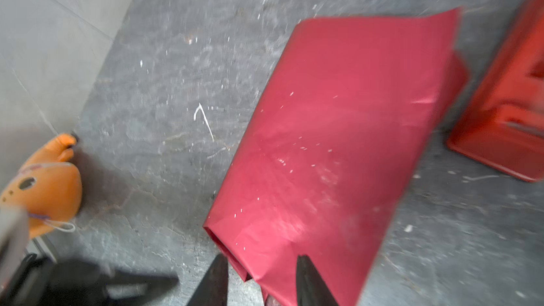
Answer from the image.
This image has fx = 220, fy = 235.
distance from camera to the orange plush toy at pixel (43, 190)? In millimeters, please.
Answer:
350 millimetres
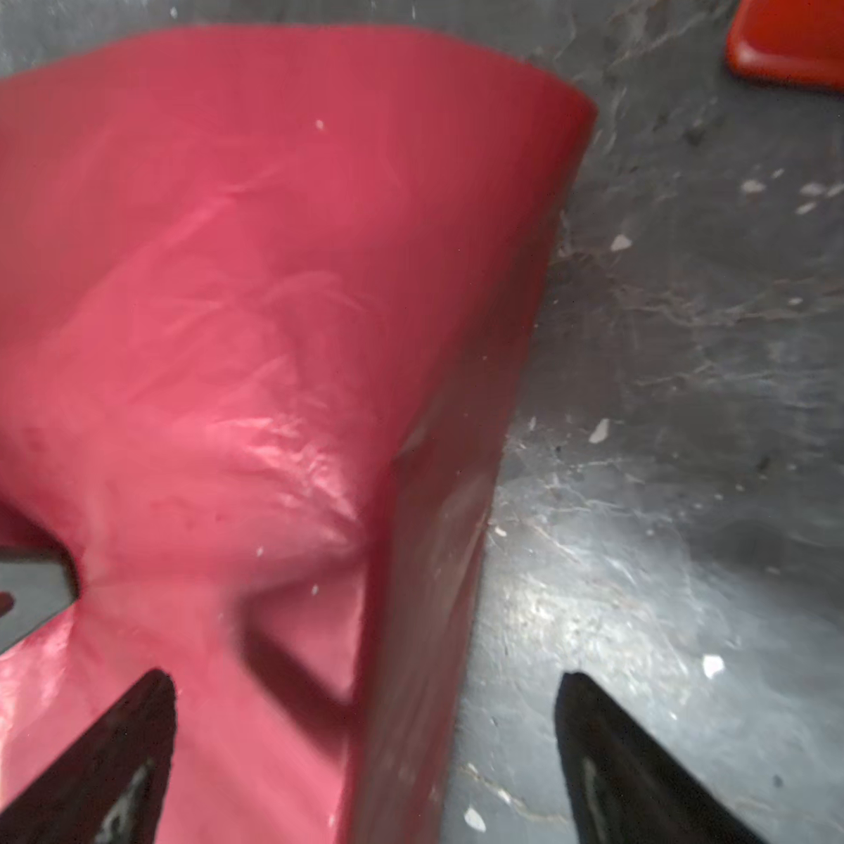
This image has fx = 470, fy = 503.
distance from camera to the red paper at pixel (226, 233)? In millimeters, please.
Answer:
78 millimetres
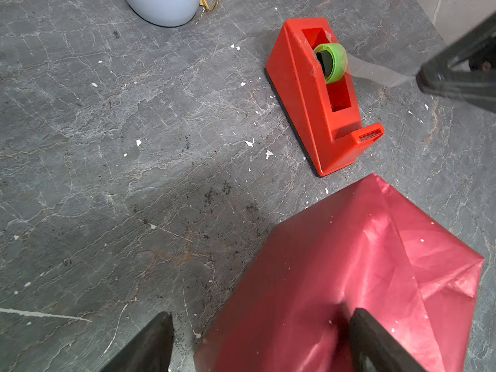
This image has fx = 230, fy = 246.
distance from camera to the red tape dispenser at pixel (306, 65)? In millimeters, please.
Answer:
233 millimetres
